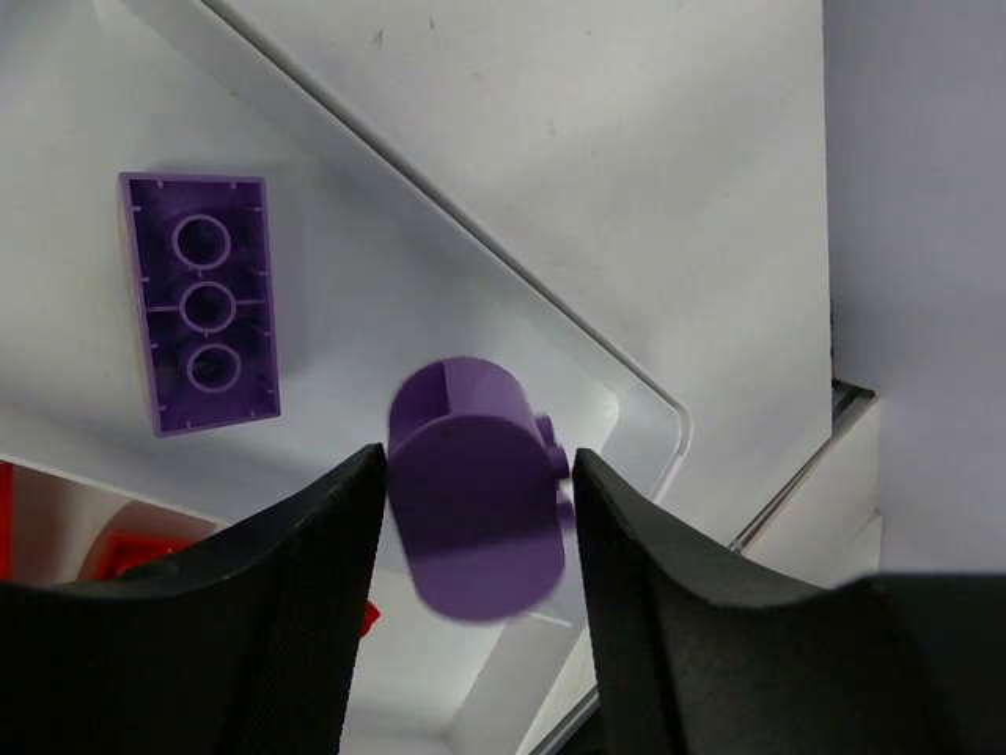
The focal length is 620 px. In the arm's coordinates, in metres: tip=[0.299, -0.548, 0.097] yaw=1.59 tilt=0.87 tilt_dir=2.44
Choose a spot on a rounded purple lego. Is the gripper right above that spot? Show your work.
Rounded purple lego: pixel (470, 504)
Going straight down, the gripper lands at: (476, 454)
Error right in the image ≈ -0.010 m
Error up in the image ≈ -0.006 m
Image right, in the arm's axes = (cos(yaw), sin(yaw)) = (cos(1.59), sin(1.59)) = (-0.019, 1.000)
Image up, in the arm's axes = (-sin(yaw), cos(yaw)) = (-1.000, -0.019)
Move = error right × image right + error up × image up = -0.010 × (-0.019, 1.000) + (-0.006) × (-1.000, -0.019) = (0.006, -0.010) m
New position = tip + move = (0.299, -0.548) + (0.006, -0.010) = (0.305, -0.558) m
Length of the move = √(0.006² + (-0.010)²) = 0.012 m
Lined up (within 0.02 m)? 0.012 < 0.02, so yes
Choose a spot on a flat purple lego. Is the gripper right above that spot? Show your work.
Flat purple lego: pixel (201, 298)
Going straight down, the gripper lands at: (476, 454)
Error right in the image ≈ -0.048 m
Error up in the image ≈ 0.037 m
Image right, in the arm's axes = (cos(yaw), sin(yaw)) = (cos(1.59), sin(1.59)) = (-0.019, 1.000)
Image up, in the arm's axes = (-sin(yaw), cos(yaw)) = (-1.000, -0.019)
Move = error right × image right + error up × image up = -0.048 × (-0.019, 1.000) + 0.037 × (-1.000, -0.019) = (-0.036, -0.049) m
New position = tip + move = (0.299, -0.548) + (-0.036, -0.049) = (0.263, -0.597) m
Length of the move = √((-0.036)² + (-0.049)²) = 0.061 m
Lined up (within 0.02 m)? 0.061 ≥ 0.02, so no
